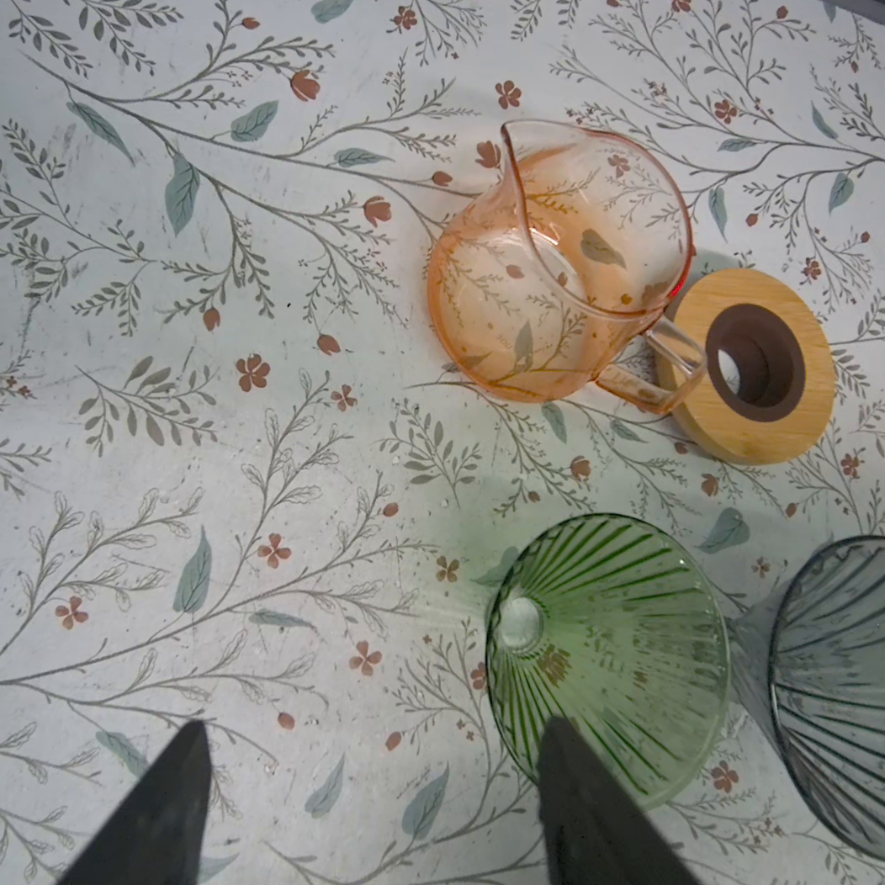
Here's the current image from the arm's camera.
does the tool need to go right to center on the grey dripper at (x=883, y=692)
Answer yes or no.
Answer: yes
Does the green dripper at (x=608, y=659) appear on the left or right relative to the tool tip?
Answer: right
Depth of the grey dripper at (x=883, y=692) from the viewer?
Answer: 25.1 cm
Along the line the hand is pointing, how far ahead of the fingertips does the green dripper at (x=608, y=659) lie?
Answer: 11.5 cm
